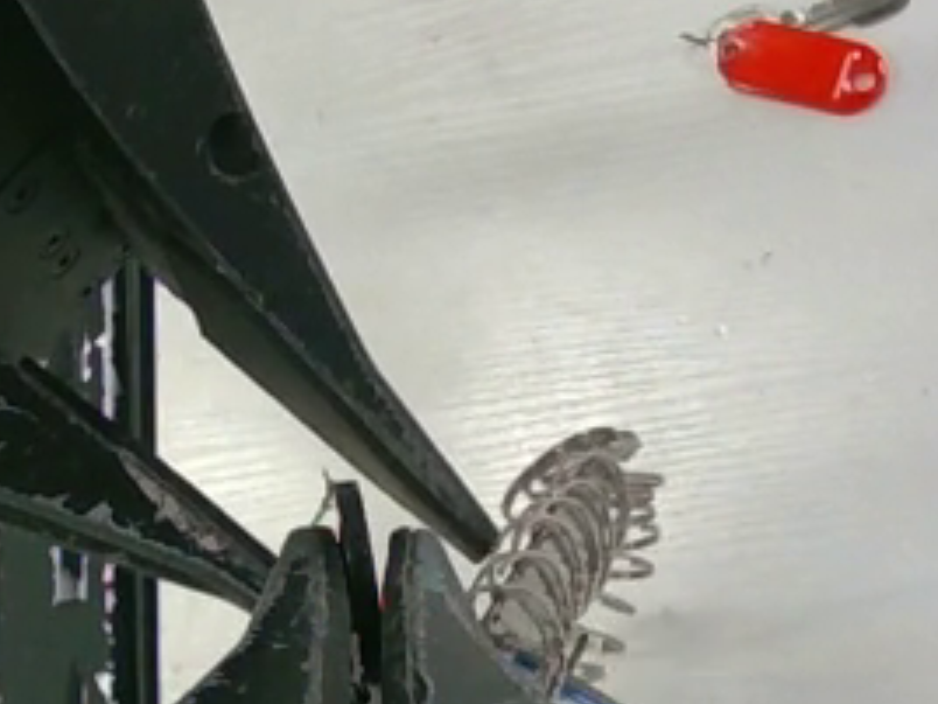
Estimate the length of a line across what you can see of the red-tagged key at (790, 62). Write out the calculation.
Physical size ≈ 5.0 cm
Edges: (714, 44), (884, 86)
Apparent size = √((884 - 714)² + (86 - 44)²) = 175 px
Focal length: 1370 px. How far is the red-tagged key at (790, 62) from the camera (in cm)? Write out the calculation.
Depth = focal length · physical size / apparent size = 1370 · 5.0 / 175 = 39.1 cm
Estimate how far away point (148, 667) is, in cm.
41.1
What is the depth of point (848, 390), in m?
0.375
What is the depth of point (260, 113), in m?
0.452
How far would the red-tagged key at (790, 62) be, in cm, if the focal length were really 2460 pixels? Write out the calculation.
Depth = focal length · physical size / apparent size = 2460 · 5.0 / 175 = 70.3 cm
